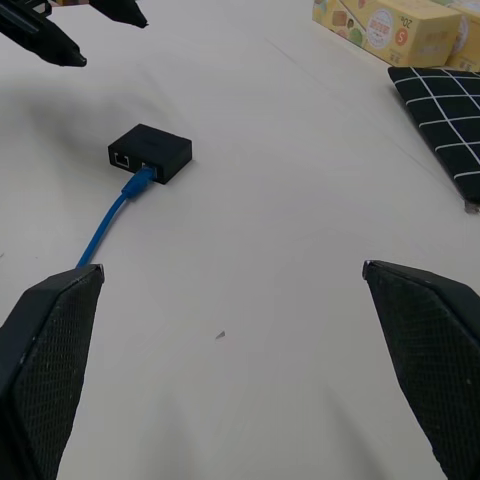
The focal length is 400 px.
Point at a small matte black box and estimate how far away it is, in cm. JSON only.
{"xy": [156, 149], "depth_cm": 31.8}
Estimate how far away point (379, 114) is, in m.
0.41
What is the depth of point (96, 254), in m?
0.27
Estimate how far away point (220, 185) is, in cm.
32.1
